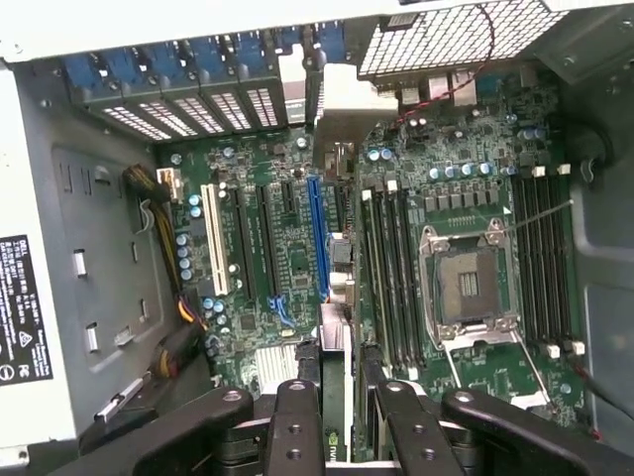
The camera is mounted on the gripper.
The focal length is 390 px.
How do the spot at (458,218) and the spot at (250,50) compare, which is closer to the camera?
spot at (250,50)
I need to know which of the spot at (73,452) and the spot at (557,178) is farther from the camera.
spot at (557,178)
If I'm looking through this camera, how far away is the spot at (28,123)? [millimeters] Digits only.
170
Let me know the depth of the spot at (29,175). [millimeters] Digits only.
167
Please report the distance between the lens and the spot at (613,439). [millimeters] Digits only.
305
What's the 3D distance the spot at (29,175) to the spot at (73,452)? [millimeters] Digits only.
125
